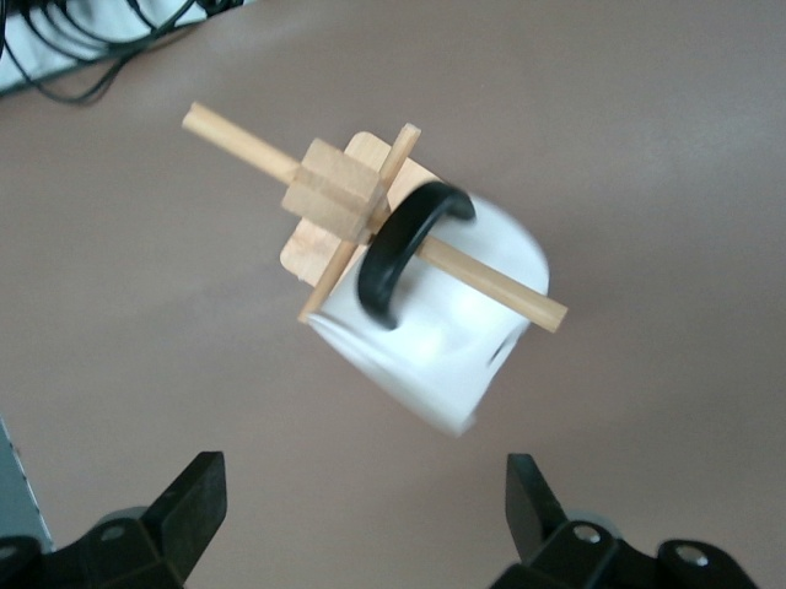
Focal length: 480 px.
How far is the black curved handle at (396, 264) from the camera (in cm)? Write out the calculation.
Real size: about 6.0 cm
Edge pixels: (364, 309), (453, 187)
Size in the image = sqrt((453 - 364)^2 + (309 - 187)^2) = 151 px
Depth = focal length * real size / size in the image = 480 * 6.0 / 151 = 19.1 cm
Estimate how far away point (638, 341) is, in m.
0.496
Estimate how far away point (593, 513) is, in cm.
51.1
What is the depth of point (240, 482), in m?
0.521
